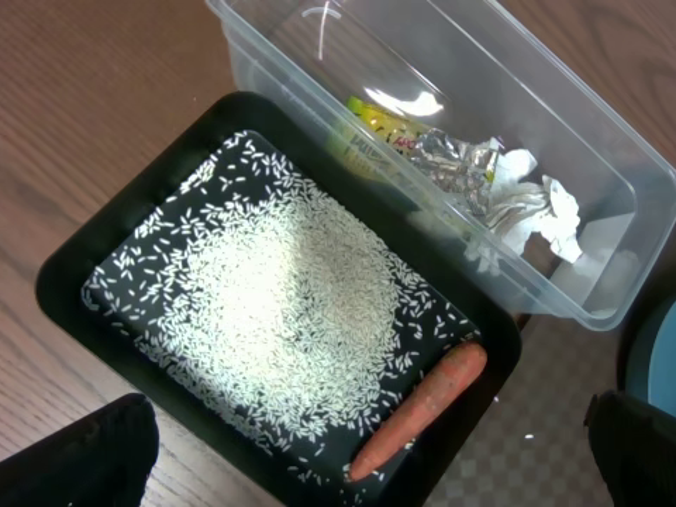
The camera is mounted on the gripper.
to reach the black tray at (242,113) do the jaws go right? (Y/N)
N
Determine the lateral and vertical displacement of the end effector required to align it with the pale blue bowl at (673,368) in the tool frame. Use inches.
Right: 10.4 inches and down: 7.5 inches
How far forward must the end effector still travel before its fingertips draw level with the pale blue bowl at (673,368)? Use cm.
24.0 centimeters
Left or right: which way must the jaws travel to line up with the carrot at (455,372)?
Right
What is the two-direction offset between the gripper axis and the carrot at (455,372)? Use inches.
Right: 2.4 inches and down: 5.7 inches
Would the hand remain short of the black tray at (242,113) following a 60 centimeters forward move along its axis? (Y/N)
N
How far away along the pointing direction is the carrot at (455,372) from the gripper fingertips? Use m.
0.182 meters
